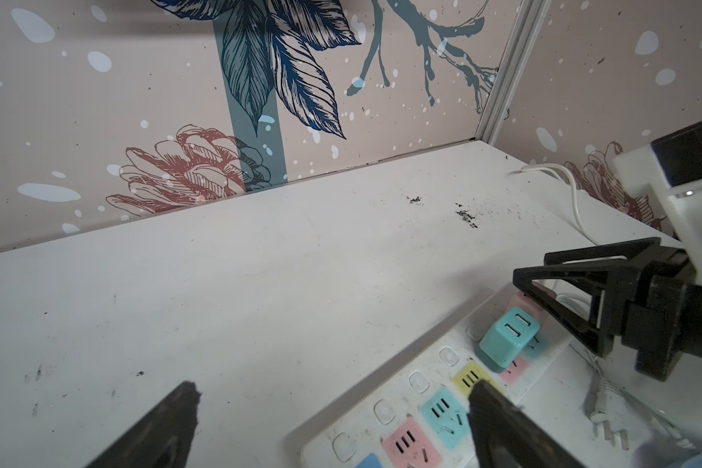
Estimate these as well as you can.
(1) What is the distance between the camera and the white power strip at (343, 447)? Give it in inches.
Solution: 8.3in
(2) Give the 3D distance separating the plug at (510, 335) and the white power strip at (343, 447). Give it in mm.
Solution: 163mm
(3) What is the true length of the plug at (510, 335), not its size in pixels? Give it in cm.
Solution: 5.1cm
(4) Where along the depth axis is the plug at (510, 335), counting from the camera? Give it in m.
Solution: 0.236m
